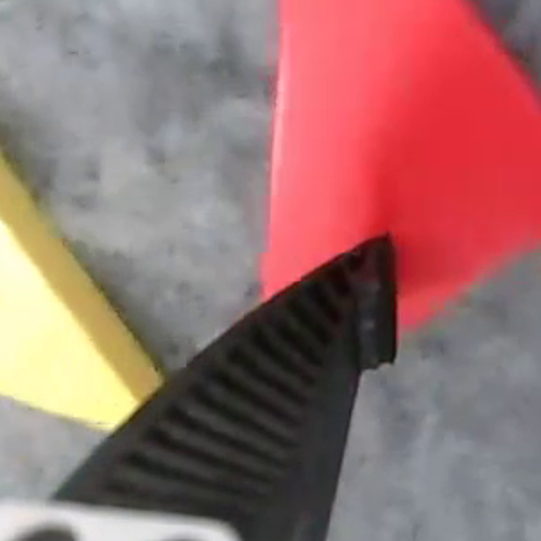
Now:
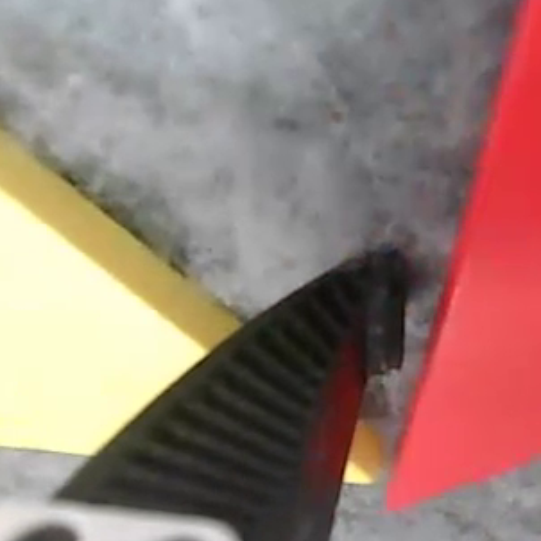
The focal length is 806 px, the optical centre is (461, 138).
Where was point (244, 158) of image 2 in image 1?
[128, 115]
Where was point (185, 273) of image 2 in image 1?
[43, 203]
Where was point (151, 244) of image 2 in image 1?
[17, 171]
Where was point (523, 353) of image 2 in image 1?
hidden
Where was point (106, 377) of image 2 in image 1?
out of view
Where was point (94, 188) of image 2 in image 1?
out of view
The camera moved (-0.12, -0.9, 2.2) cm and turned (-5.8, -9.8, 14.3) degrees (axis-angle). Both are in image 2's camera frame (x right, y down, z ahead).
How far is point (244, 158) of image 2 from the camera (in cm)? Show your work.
Same point in image 1: (128, 115)
Lens distortion: small
Without the rotation = (128, 115) rotated by (5.8, 9.8, -14.3) degrees = (273, 99)
Shift in y = 99 - 158 = -59 px
Pixels from centre = 99 - 138 = -39 px
Depth = (focal length * move down - pixels from centre * move ahead) / shift = (806 * (-0.9) - (-39) * 2.2) / (-59) = (-725.4 - (-85.8)) / (-59) = -639.6 / (-59) = 10.8 cm
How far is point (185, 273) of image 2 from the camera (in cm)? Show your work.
Same point in image 1: (43, 203)
Lens distortion: small
Without the rotation = (43, 203) rotated by (5.8, 9.8, -14.3) degrees = (223, 198)
Shift in y = 198 - 273 = -75 px
Pixels from centre = 198 - 138 = 60 px
Depth = (focal length * move down - pixels from centre * move ahead) / shift = (806 * (-0.9) - 60 * 2.2) / (-75) = (-725.4 - 132) / (-75) = -857.4 / (-75) = 11.4 cm
